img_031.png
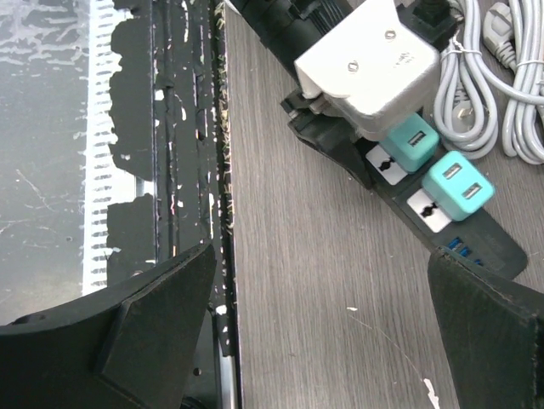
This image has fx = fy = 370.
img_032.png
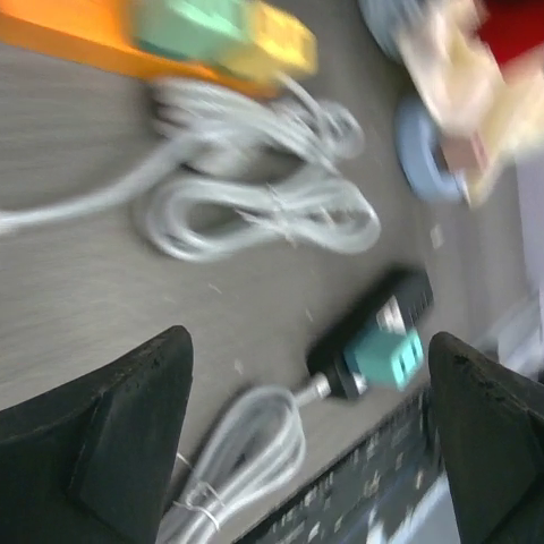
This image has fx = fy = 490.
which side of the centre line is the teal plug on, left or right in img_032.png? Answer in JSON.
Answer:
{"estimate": "right"}
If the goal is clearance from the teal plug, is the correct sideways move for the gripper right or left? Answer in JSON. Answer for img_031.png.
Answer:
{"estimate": "left"}
